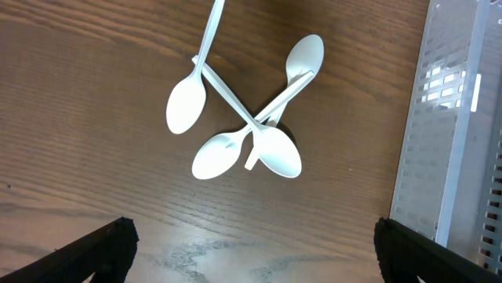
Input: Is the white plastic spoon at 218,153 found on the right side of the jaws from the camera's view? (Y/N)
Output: N
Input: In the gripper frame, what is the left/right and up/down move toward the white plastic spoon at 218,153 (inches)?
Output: It's 1.4 inches to the left and 2.3 inches down.
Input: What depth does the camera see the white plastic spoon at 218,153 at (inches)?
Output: About 10.7 inches from the camera.
